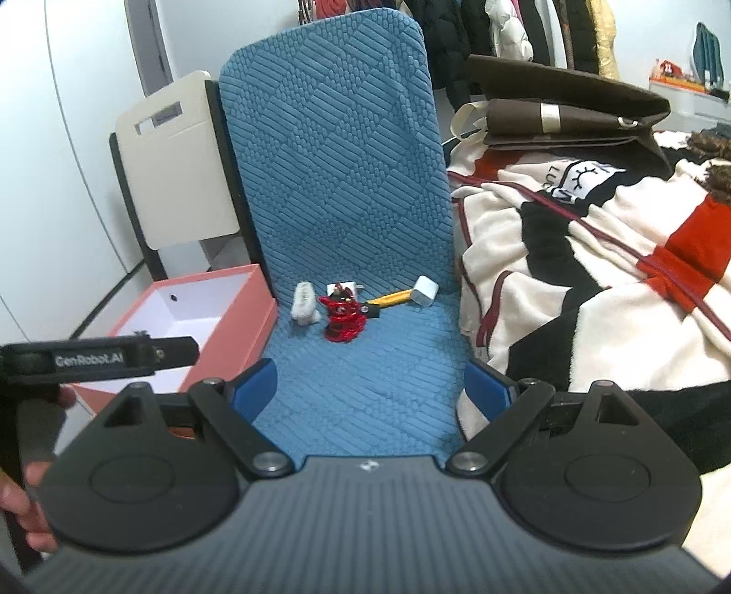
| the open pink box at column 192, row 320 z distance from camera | 70.4 centimeters |
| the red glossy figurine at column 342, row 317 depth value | 58.4 centimeters |
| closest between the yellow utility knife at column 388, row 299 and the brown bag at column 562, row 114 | The brown bag |
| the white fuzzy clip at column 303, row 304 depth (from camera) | 62.8 centimeters |
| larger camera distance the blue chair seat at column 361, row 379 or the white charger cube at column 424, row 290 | The white charger cube |
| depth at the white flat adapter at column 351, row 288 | 61.4 centimeters |
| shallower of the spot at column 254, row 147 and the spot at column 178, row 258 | The spot at column 254, row 147 |
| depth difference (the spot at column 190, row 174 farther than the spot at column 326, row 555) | 53.8 centimeters |
